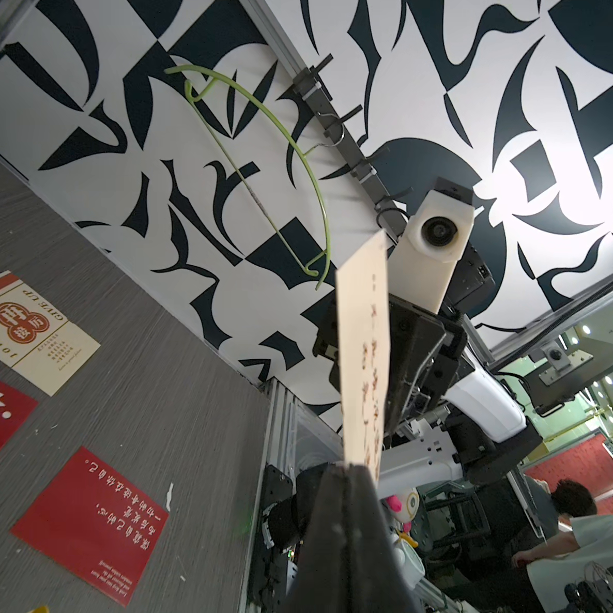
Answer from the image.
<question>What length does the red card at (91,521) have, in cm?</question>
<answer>14.0 centimetres</answer>
